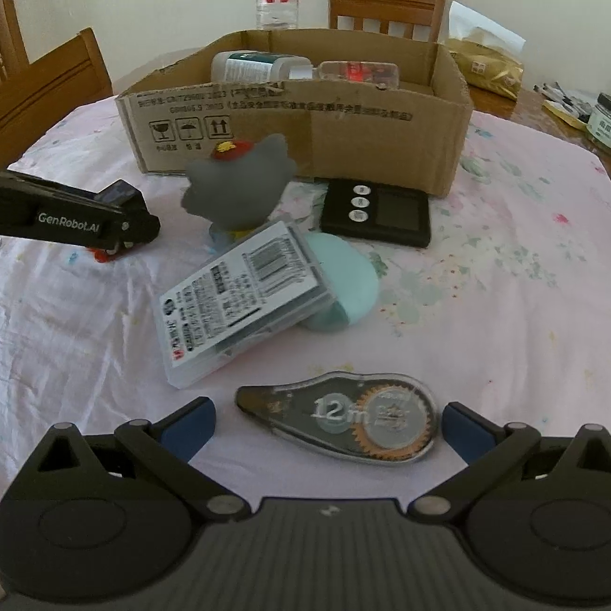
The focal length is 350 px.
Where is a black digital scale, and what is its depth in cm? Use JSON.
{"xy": [358, 208], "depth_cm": 21.1}
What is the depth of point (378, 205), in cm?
21.5
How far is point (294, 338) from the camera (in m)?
0.171
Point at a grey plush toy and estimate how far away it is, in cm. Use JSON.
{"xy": [236, 187], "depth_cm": 15.0}
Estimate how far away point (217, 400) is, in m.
0.153
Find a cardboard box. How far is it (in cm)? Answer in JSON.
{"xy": [403, 137], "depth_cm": 19.3}
